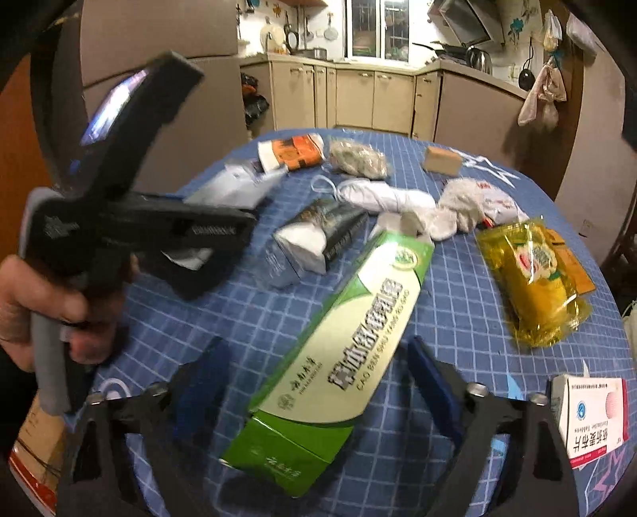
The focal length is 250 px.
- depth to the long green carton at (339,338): 10.9 cm
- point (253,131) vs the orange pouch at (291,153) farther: point (253,131)
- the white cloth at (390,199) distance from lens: 19.6 cm
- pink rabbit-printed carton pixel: no pink rabbit-printed carton in view
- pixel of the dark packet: (319,239)
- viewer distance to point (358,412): 8.5 cm
